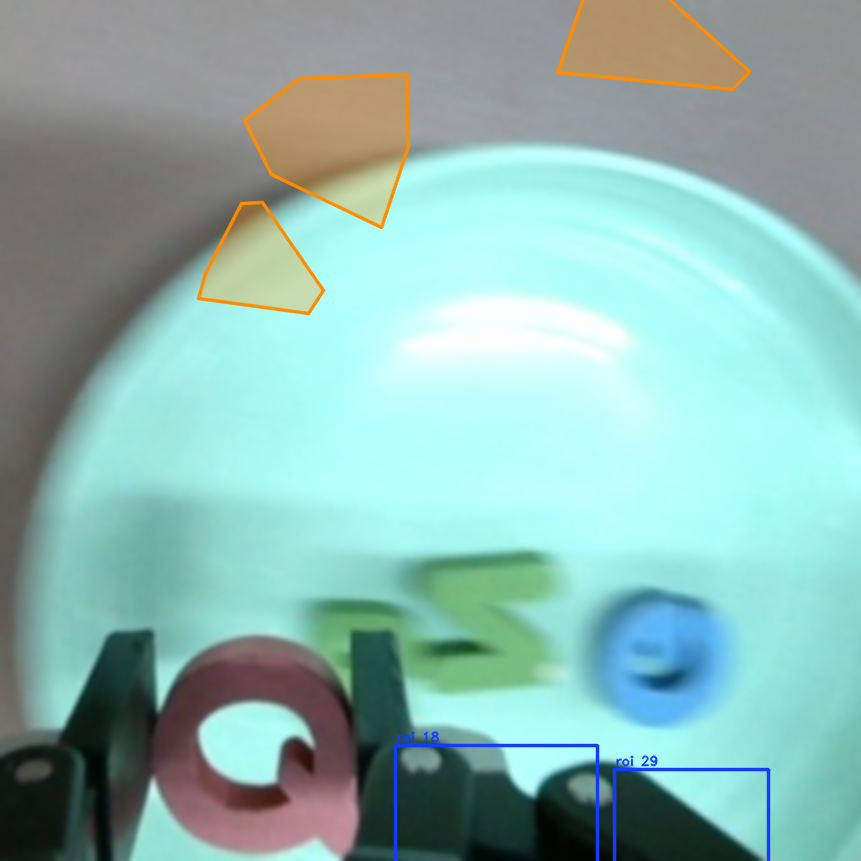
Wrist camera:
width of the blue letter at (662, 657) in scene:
31 mm.
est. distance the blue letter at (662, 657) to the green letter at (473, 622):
46 mm.
